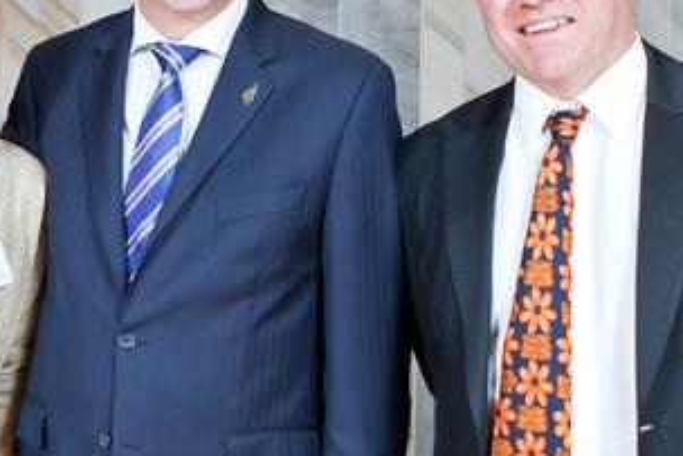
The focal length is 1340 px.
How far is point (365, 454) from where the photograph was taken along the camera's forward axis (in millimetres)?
1950

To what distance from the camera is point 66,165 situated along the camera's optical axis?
2.01 meters

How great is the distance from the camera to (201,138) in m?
1.94

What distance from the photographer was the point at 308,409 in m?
1.99

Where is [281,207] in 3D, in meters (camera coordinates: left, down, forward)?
(0.09, -0.03, 1.92)

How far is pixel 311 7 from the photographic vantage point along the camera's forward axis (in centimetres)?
469

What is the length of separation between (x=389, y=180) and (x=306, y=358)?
0.29m

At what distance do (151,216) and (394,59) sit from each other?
9.54 feet

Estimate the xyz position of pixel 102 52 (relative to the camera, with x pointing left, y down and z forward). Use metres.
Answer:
(0.38, -0.28, 2.12)

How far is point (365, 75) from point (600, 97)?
35 centimetres

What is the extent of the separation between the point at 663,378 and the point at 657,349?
4cm

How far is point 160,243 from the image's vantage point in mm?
1904

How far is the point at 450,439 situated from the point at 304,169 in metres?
0.44

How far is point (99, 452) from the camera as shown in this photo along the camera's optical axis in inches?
76.2

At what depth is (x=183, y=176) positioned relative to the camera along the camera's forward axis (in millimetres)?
1919

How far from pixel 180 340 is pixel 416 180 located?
16.8 inches

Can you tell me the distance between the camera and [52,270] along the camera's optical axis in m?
1.98

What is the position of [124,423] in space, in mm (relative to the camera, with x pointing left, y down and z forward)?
(312, 282, 1916)
